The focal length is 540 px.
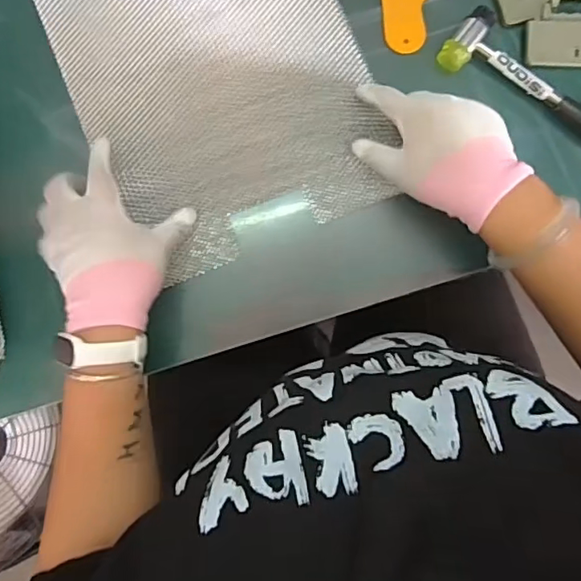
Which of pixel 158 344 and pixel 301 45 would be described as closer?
pixel 301 45

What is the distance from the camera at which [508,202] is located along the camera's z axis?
40.3 cm

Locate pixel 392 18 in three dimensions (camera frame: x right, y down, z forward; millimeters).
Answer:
(97, -261, 486)

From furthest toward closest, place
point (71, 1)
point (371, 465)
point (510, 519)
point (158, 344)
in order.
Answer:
point (158, 344)
point (71, 1)
point (371, 465)
point (510, 519)

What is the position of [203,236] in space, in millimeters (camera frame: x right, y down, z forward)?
(-82, -52, 488)

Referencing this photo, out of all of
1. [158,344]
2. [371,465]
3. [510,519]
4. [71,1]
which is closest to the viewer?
[510,519]

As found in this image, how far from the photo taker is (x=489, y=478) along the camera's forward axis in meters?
0.285

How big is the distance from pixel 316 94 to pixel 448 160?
0.490 feet

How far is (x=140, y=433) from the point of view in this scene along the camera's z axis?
43.6cm

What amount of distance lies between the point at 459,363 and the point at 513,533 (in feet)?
0.308

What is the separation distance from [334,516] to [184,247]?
0.272 m

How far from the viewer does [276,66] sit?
1.609 ft

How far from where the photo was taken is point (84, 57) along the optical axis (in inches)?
18.94

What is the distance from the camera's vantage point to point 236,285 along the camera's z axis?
1.917 feet

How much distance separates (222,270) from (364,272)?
0.495ft

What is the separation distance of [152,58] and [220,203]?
0.533 feet

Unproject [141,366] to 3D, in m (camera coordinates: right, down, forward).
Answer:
(-0.119, 0.057, 0.430)

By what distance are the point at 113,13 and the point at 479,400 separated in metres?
0.462

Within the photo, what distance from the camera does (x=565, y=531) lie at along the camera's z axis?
264 mm

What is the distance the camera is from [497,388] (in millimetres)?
307

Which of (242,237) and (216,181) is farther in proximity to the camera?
(242,237)

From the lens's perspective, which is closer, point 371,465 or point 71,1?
point 371,465

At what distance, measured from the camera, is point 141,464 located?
43.6cm
